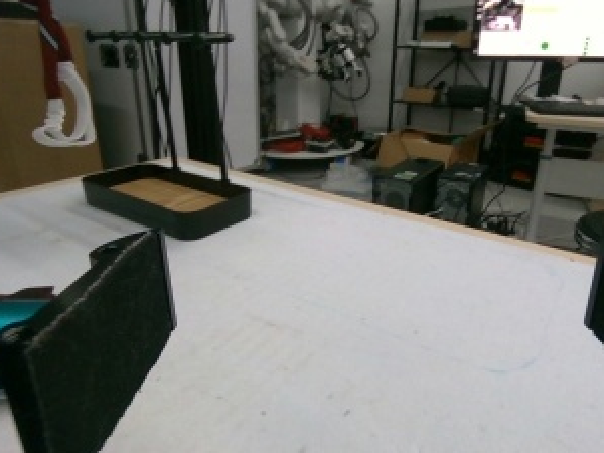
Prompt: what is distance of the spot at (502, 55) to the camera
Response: About 153.6 centimetres

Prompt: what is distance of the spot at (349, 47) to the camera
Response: About 309.5 centimetres

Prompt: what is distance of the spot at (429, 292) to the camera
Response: About 34.3 centimetres

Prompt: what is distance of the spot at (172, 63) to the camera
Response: About 151.8 centimetres

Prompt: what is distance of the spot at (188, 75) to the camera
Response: About 144.6 centimetres

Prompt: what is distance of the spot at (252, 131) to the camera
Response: About 257.9 centimetres

